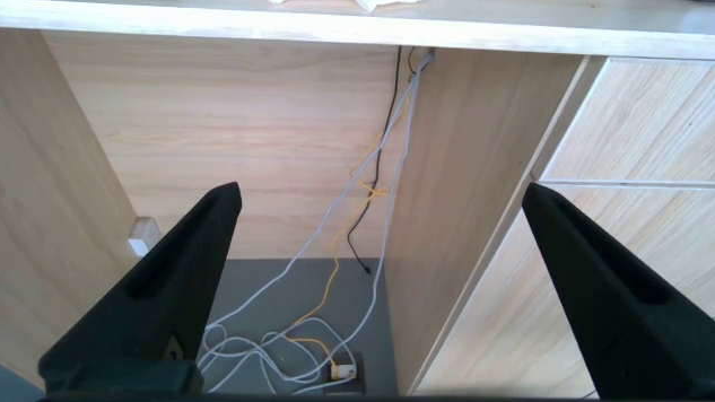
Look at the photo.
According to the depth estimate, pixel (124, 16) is 0.23m from the camera.
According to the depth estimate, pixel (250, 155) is 0.98m from the camera.
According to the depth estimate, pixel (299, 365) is 1.06m from the camera.
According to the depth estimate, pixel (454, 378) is 0.79m from the camera.
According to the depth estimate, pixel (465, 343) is 0.66m from the camera.
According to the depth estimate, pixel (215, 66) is 0.81m from the camera.
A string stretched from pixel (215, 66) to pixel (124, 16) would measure 0.62m.
